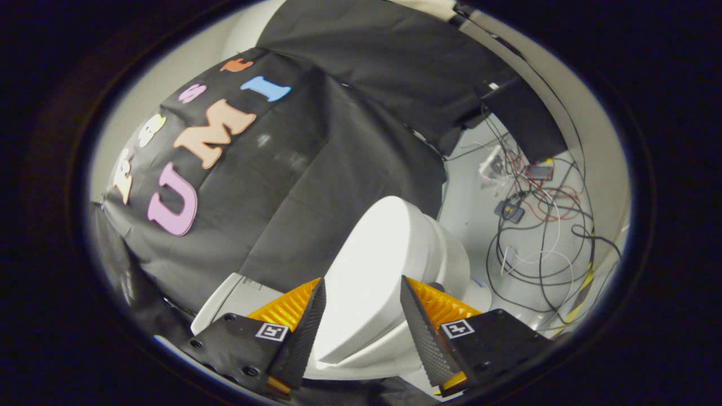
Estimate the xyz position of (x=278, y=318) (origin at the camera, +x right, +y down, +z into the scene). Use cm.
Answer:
(-4.8, 6.8, 7.6)

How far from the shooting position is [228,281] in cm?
33.6

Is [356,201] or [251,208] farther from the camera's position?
[356,201]

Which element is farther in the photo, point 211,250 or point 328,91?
point 328,91

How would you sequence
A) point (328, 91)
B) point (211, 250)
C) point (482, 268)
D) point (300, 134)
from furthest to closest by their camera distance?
point (328, 91) > point (300, 134) > point (211, 250) > point (482, 268)

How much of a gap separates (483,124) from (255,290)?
1.340 m

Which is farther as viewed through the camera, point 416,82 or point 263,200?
point 416,82

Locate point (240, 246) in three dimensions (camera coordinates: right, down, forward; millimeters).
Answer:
(-461, 153, 555)

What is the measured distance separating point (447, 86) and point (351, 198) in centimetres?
82.0

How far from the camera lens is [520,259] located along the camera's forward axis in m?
0.338

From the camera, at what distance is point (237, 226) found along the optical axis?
1.832ft

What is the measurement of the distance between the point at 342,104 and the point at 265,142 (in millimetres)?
455

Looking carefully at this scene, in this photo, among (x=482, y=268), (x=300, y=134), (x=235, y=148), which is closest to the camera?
(x=482, y=268)

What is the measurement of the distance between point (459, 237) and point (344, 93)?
97.7cm

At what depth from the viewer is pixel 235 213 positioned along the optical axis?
558mm

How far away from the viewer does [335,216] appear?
725 millimetres

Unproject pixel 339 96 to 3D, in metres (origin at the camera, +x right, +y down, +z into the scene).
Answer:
(-0.140, -0.683, 0.789)

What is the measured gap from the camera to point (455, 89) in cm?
65.9

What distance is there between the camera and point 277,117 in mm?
639

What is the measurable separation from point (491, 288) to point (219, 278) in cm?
90.8

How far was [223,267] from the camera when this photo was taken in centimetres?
51.1

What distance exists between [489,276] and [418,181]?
0.660 meters

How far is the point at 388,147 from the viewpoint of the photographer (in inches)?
34.49
